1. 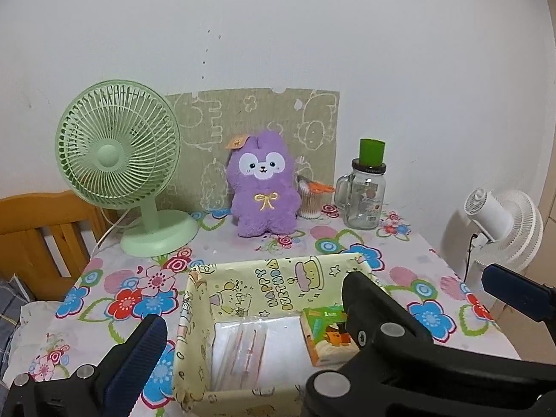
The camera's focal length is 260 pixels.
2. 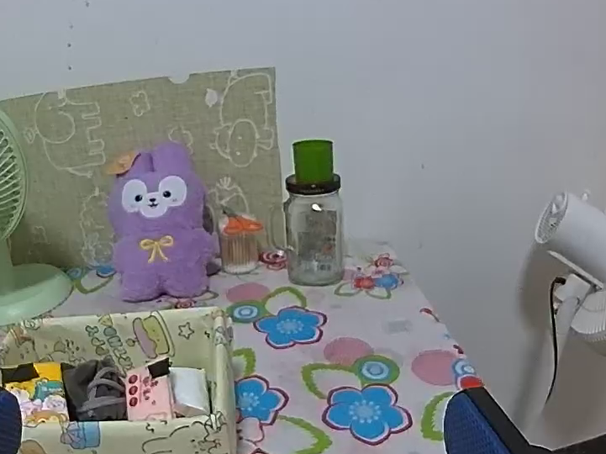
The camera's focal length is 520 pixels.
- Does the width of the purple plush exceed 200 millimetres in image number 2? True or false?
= False
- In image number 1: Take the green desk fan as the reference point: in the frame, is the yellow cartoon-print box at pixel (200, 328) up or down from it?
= down
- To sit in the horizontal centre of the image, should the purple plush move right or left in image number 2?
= right
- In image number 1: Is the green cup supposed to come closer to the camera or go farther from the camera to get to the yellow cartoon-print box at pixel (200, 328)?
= closer
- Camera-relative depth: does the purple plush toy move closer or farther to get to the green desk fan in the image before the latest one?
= closer
